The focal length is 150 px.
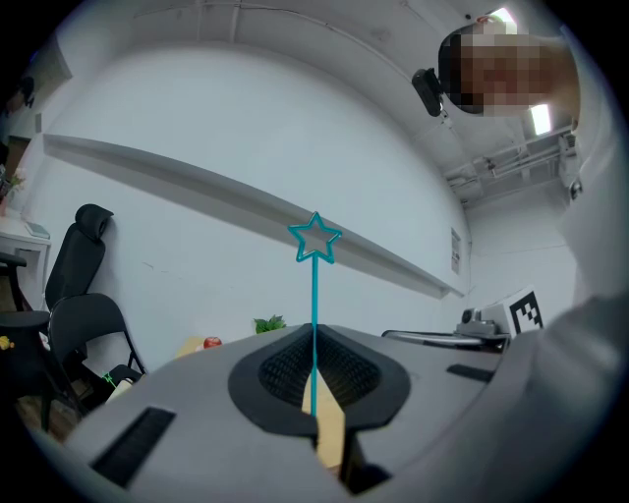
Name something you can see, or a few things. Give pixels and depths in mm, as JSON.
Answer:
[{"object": "thin teal star stick", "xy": [315, 240], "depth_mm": 891}]

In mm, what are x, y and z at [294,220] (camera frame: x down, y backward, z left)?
(-180, -846, 117)

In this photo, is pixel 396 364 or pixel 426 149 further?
pixel 426 149

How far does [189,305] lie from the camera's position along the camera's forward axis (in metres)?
0.58

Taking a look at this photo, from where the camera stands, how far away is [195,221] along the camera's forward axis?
632 millimetres

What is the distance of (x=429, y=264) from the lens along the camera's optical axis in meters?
1.14

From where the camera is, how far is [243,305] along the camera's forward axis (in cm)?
69.1

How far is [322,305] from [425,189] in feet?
5.13

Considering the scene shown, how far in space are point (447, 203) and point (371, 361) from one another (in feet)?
8.10

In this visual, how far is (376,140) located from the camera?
3.426ft

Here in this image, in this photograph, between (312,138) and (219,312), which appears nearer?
(219,312)

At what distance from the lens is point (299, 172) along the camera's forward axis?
0.71 metres

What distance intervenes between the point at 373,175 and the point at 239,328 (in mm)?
1275

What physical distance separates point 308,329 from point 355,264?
0.94 metres

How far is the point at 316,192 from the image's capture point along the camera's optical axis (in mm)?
736

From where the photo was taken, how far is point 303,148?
73.3cm

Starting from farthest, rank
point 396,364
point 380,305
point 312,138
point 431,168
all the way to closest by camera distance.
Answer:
point 431,168, point 380,305, point 312,138, point 396,364

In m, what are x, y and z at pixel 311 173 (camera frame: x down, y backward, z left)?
(-0.417, -0.736, 0.018)
